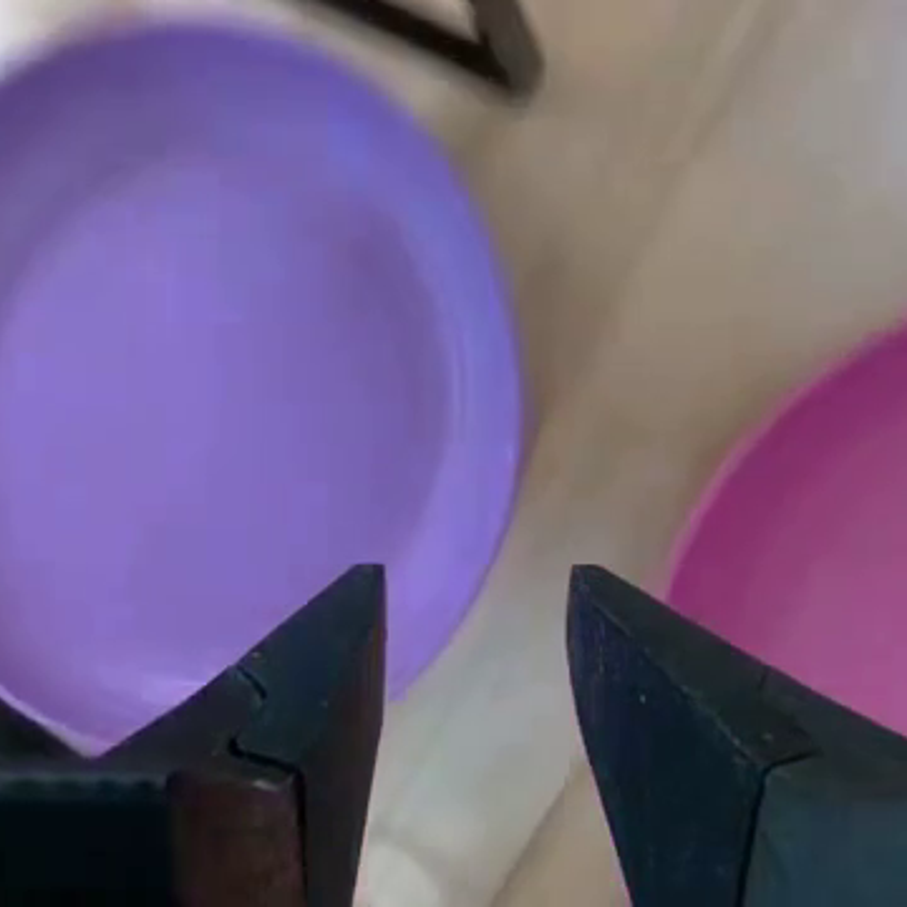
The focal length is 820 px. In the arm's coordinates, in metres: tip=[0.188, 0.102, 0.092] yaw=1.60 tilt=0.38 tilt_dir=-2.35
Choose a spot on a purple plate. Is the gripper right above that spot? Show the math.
Purple plate: pixel (187, 369)
Where the gripper would land: (564, 503)
Error right in the picture ≈ -0.106 m
Error up in the picture ≈ 0.036 m
Picture right, in the arm's axes = (cos(yaw), sin(yaw)) = (cos(1.60), sin(1.60)) = (-0.029, 1.000)
Picture up, in the arm's axes = (-sin(yaw), cos(yaw)) = (-1.000, -0.029)
Move = error right * picture right + error up * picture up = -0.106 * (-0.029, 1.000) + 0.036 * (-1.000, -0.029) = (-0.033, -0.107) m
New position = tip + move = (0.188, 0.102) + (-0.033, -0.107) = (0.155, -0.005) m
Length of the move = sqrt((-0.033)^2 + (-0.107)^2) = 0.112 m
Lined up (within 0.02 m)? 0.112 >= 0.02, so no
